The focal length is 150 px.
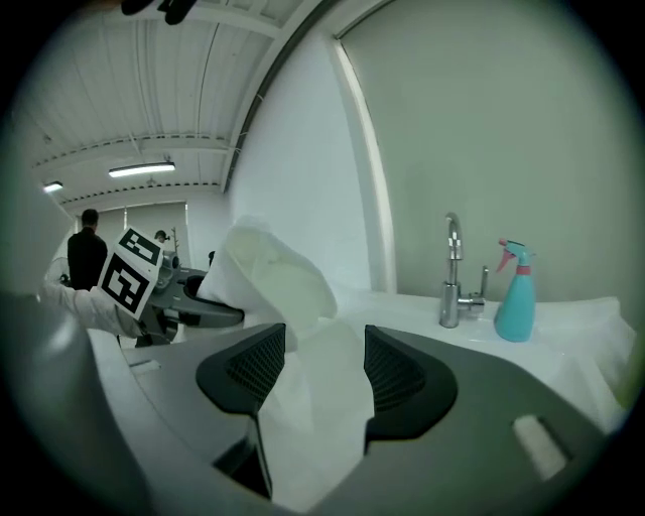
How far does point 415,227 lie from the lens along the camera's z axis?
0.501 m

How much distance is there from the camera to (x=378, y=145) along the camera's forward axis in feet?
1.828

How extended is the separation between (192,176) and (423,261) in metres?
4.307

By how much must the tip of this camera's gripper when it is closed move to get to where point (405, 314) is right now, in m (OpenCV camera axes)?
(0.236, 0.123, 0.273)

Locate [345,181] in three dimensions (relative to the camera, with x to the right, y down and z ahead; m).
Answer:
(0.082, -0.267, 0.546)

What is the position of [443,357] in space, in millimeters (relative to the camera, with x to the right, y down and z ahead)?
(50, 44, 46)

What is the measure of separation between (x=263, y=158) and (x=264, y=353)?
153.9 centimetres

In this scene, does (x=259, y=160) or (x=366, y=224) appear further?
(x=259, y=160)

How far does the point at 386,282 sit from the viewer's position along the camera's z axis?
1.874 feet

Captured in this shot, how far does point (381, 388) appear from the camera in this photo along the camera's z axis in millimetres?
67

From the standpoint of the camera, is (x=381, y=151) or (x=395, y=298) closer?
(x=395, y=298)

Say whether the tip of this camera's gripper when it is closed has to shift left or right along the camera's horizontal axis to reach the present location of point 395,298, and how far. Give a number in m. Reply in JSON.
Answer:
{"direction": "right", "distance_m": 0.232}

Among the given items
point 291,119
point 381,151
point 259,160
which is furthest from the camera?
point 259,160

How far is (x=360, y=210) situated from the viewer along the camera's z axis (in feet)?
1.686

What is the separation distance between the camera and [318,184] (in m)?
0.667

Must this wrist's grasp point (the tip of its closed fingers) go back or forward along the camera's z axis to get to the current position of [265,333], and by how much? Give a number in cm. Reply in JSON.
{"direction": "back", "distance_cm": 2.9}

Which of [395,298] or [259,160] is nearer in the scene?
[395,298]

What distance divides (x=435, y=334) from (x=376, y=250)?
1.088 feet

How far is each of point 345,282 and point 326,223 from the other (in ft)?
0.884

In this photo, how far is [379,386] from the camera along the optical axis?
0.069 m

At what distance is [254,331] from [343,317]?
17.37 inches

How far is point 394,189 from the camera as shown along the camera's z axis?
0.543 metres

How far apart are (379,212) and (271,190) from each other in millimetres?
881

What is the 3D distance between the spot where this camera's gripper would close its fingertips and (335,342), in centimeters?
33.2

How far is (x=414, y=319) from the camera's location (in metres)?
0.351

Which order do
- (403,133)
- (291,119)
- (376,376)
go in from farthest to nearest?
(291,119)
(403,133)
(376,376)

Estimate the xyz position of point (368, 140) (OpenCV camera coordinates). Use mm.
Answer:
(191, -478, 554)
